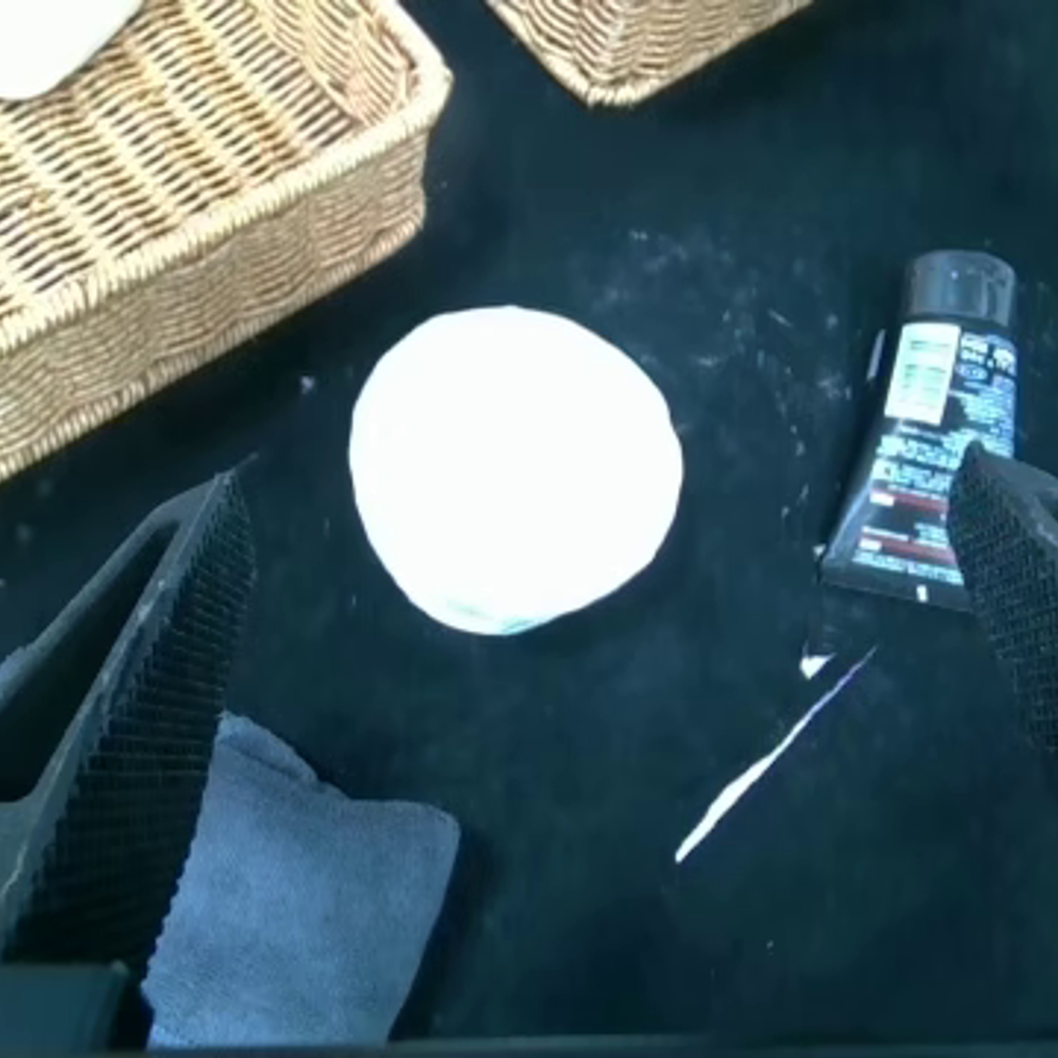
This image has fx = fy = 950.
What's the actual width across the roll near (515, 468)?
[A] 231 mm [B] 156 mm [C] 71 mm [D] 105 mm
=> [D] 105 mm
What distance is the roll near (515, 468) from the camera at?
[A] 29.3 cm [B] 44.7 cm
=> [A] 29.3 cm
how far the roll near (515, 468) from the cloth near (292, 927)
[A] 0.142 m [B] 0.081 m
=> [A] 0.142 m
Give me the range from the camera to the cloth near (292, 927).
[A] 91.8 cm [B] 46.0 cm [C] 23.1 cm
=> [C] 23.1 cm
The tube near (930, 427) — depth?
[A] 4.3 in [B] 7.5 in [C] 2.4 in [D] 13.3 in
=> [D] 13.3 in
